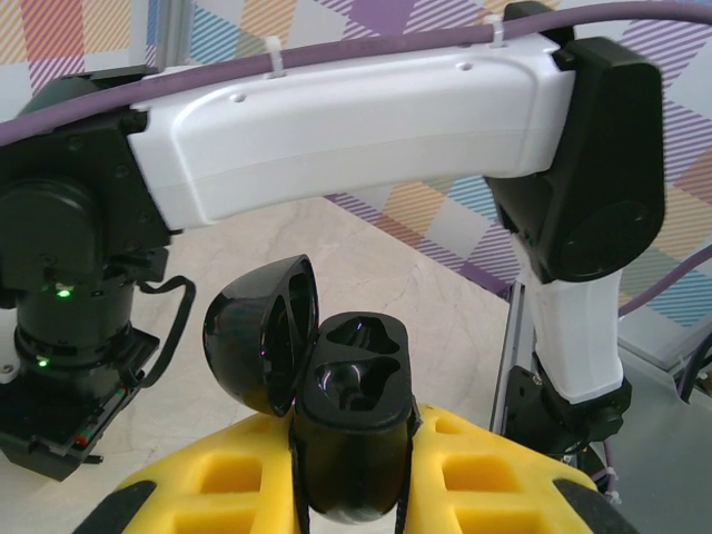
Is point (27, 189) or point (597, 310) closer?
point (27, 189)

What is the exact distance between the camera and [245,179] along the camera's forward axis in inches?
7.35

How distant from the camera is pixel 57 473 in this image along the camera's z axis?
0.29 meters

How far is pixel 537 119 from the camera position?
0.18m

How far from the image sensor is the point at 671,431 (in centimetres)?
61.2

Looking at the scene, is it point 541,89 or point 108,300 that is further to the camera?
point 108,300

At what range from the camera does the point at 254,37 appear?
0.73m

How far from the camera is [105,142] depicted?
6.34 inches

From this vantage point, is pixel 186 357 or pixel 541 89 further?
pixel 186 357

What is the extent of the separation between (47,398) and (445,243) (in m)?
0.64

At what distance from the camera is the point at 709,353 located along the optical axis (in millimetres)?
683

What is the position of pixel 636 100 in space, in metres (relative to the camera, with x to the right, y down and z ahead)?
(0.113, -0.066, 0.170)

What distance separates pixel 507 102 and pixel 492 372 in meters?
0.46

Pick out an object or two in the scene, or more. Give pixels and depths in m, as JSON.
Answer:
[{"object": "black charging case", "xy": [350, 446], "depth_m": 0.066}]

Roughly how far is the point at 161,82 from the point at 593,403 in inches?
16.50

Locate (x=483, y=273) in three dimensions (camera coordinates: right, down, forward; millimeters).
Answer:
(238, 8, 778)

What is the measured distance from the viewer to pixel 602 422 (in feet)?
1.31

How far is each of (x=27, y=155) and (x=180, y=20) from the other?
71.8 centimetres
